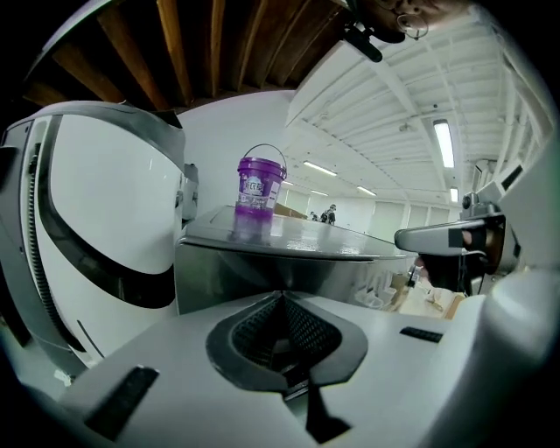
Prompt: Is point (203,135) or is the purple bucket at (260,189) the farther one from the camera?
A. the purple bucket at (260,189)
B. point (203,135)
Response: B.

Prompt: Work out which of point (187,247) and point (304,209) is closer to the camera.
A. point (187,247)
B. point (304,209)
Response: A.

Prompt: At what distance from the camera does point (335,199) appear?
A. 682 cm
B. 1289 cm
Response: A.

